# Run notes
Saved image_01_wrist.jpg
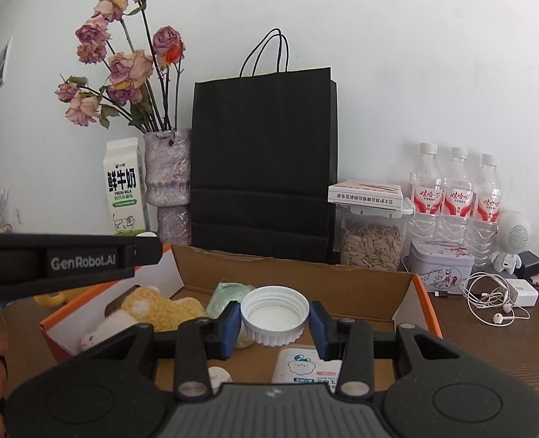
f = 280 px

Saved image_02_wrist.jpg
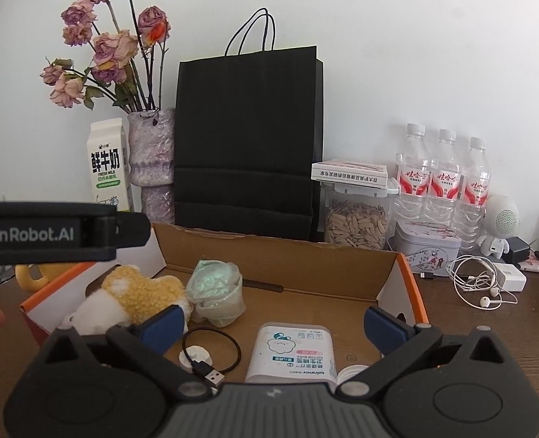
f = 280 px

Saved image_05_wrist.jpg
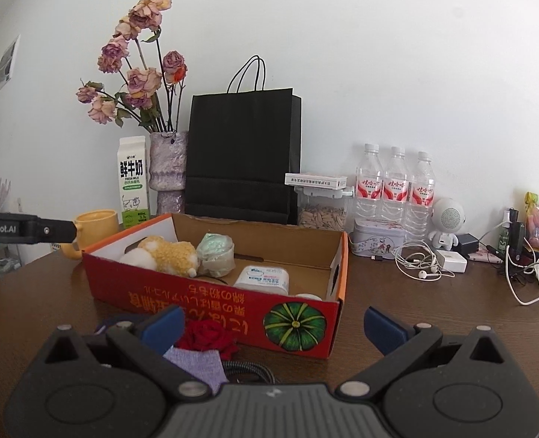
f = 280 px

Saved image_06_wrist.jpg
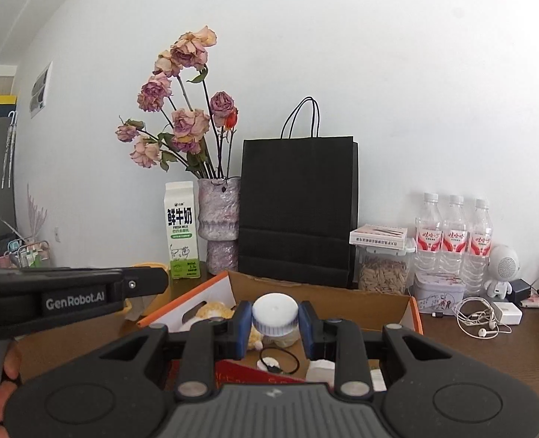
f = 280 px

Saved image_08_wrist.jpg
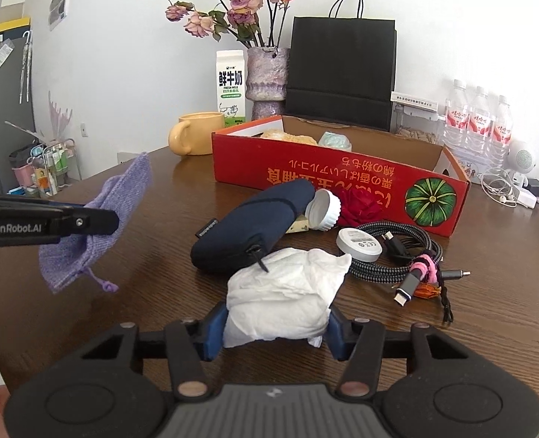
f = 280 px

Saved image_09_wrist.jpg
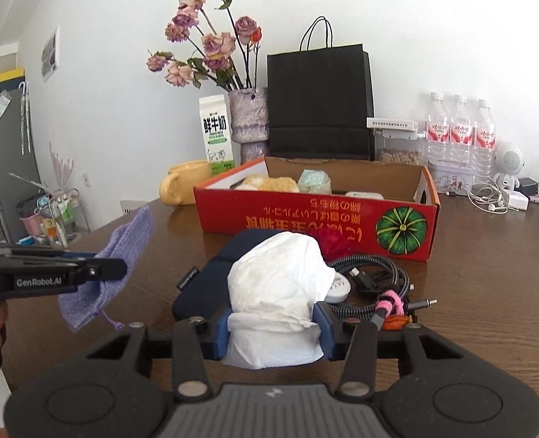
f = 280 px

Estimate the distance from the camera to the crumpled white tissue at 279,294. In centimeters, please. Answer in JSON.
{"value_cm": 13.1}
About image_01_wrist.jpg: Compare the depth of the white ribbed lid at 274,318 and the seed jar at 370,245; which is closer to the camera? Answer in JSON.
{"value": "white ribbed lid"}
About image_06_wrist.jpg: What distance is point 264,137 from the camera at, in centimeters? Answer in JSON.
{"value_cm": 69.5}
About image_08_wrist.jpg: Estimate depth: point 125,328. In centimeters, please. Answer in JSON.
{"value_cm": 7.8}
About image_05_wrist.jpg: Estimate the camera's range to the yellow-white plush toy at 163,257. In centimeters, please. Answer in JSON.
{"value_cm": 37.7}
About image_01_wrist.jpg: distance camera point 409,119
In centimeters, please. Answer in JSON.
{"value_cm": 44.0}
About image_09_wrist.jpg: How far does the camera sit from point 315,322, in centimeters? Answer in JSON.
{"value_cm": 11.9}
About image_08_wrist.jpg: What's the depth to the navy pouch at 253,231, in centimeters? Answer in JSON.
{"value_cm": 19.1}
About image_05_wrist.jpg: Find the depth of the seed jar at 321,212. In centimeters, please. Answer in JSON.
{"value_cm": 55.6}
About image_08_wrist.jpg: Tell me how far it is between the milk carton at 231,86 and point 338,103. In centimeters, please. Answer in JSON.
{"value_cm": 26.7}
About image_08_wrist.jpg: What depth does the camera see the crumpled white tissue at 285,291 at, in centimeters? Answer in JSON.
{"value_cm": 13.1}
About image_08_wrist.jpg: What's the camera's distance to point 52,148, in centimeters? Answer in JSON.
{"value_cm": 124.9}
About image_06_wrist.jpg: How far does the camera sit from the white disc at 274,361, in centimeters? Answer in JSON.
{"value_cm": 32.4}
